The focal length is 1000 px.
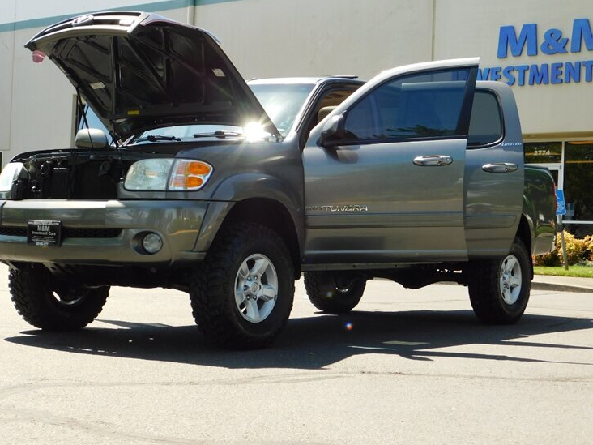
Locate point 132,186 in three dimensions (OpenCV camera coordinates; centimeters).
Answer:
(-108, -23, 660)

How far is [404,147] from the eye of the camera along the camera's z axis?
25.6 ft

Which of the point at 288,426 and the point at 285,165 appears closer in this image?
the point at 288,426

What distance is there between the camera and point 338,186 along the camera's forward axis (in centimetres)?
745

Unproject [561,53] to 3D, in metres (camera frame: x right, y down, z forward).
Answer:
(6.06, -3.85, 22.94)

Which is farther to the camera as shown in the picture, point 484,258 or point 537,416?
point 484,258

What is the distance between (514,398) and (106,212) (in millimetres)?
2841

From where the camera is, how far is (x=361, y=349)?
7.23 meters

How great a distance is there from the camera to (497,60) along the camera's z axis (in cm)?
2388

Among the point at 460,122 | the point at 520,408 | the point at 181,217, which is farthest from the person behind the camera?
the point at 460,122

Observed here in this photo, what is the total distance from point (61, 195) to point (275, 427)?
304cm

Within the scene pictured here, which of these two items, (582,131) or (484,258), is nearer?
(484,258)

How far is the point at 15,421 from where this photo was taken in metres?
4.56

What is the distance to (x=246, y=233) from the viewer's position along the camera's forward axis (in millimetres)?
6772

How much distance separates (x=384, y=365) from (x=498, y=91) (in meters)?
3.58

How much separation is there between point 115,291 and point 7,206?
5.11 m

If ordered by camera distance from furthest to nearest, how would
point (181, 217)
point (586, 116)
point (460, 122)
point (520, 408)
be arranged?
point (586, 116) > point (460, 122) > point (181, 217) > point (520, 408)

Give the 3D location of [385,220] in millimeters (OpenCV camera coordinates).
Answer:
(681, -19, 7705)

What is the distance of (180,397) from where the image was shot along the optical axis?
205 inches

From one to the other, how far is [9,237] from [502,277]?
445 cm

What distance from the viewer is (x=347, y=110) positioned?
7.63 m

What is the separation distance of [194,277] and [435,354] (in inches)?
70.6

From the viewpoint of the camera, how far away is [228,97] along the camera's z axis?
730 centimetres
